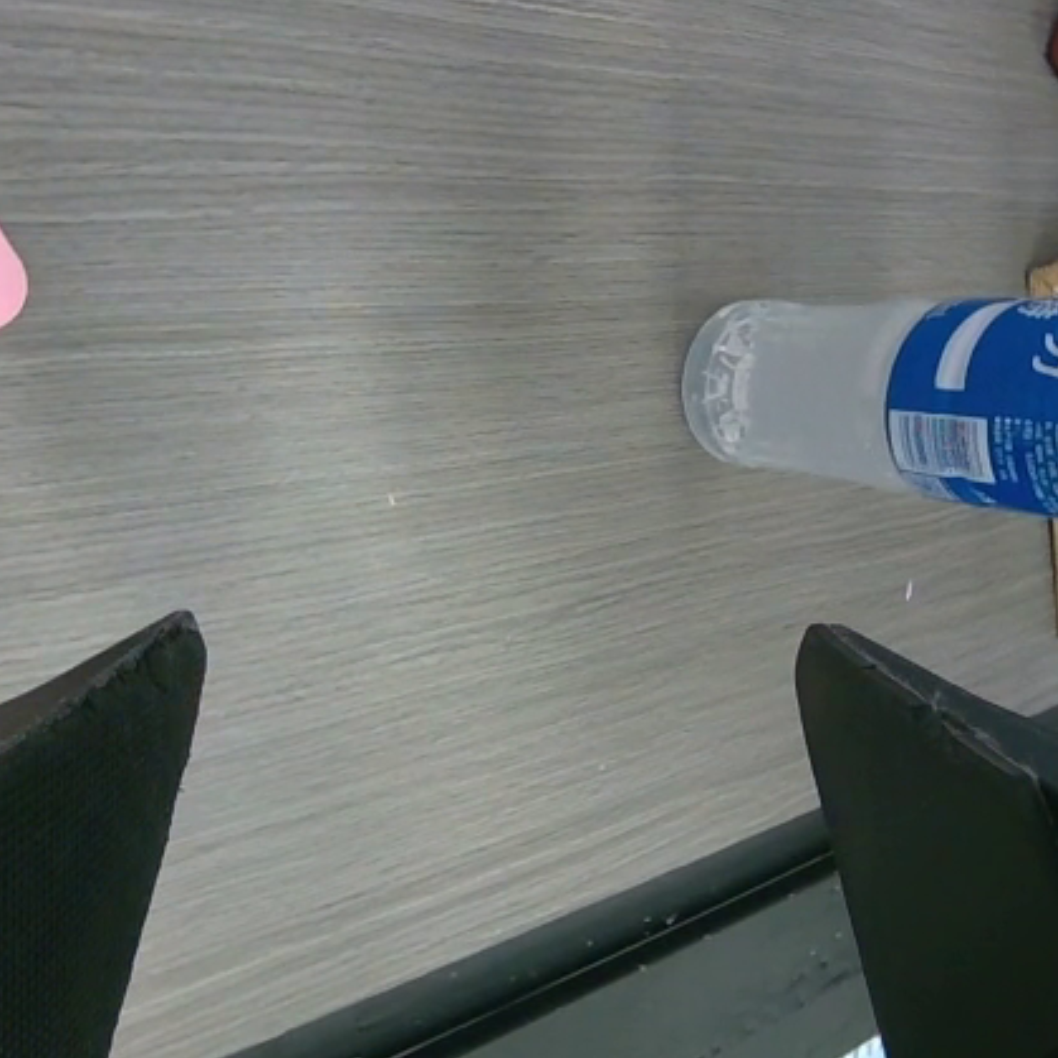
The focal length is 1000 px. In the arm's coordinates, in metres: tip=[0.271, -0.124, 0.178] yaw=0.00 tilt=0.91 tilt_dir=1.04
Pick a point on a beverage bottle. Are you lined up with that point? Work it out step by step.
Beverage bottle: pixel (963, 400)
Going straight down, the gripper lands at: (198, 507)
Gap right in the image ≈ 0.182 m
Gap up in the image ≈ 0.031 m
Image right, in the arm's axes = (cos(yaw), sin(yaw)) = (cos(0.00), sin(0.00)) = (1.000, 0.000)
Image up, in the arm's axes = (-sin(yaw), cos(yaw)) = (0.000, 1.000)
Move = gap right · image right + gap up · image up = 0.182 · (1.000, 0.000) + 0.031 · (0.000, 1.000) = (0.182, 0.031) m
Goal = tip + move = (0.271, -0.124) + (0.182, 0.031) = (0.453, -0.093) m
Distance to move = √(0.182² + 0.031²) = 0.185 m
Lined up (within 0.02 m)? 0.185 ≥ 0.02, so no
